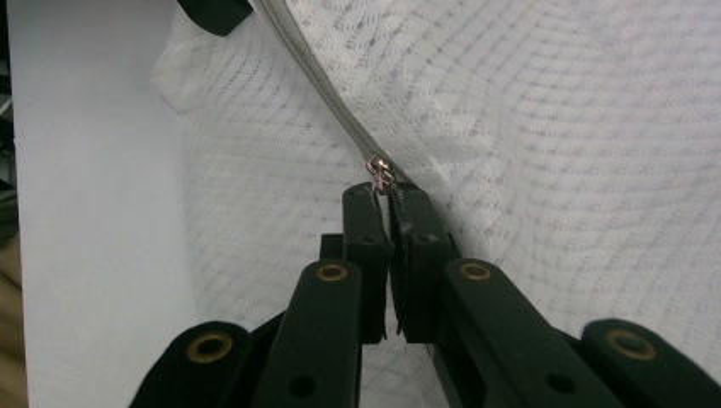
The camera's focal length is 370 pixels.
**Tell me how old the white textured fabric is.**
The photo can't show how old the fabric is.

**How much distance separates the camera from pixel <65, 220> (cm)? Tell me briefly.**
Pixel <65, 220> is at a depth of 16.0 cm.

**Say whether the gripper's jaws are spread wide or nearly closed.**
nearly closed

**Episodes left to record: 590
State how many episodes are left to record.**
There are 590 episodes left to record.

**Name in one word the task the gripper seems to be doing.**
zipping

